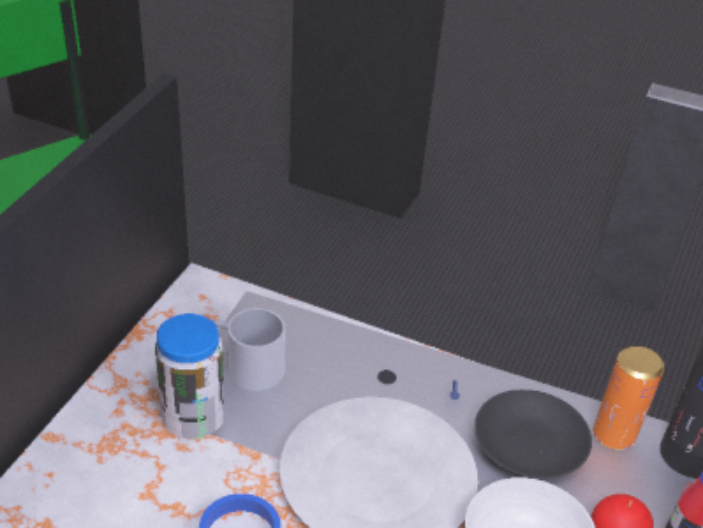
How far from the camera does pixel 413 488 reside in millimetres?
1199

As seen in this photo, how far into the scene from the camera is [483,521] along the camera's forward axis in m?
1.153

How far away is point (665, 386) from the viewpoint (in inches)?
104.83

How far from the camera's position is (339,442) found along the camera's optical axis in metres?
1.245

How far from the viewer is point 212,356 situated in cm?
116.8

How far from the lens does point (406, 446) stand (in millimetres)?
1248

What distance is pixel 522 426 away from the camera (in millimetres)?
1284

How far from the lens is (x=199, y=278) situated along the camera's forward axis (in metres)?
1.467

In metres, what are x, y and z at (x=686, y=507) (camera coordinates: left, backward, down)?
(-0.351, -1.083, 0.257)

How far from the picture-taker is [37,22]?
2.315 meters

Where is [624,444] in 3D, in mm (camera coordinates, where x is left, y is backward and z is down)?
(-332, -1260, 221)
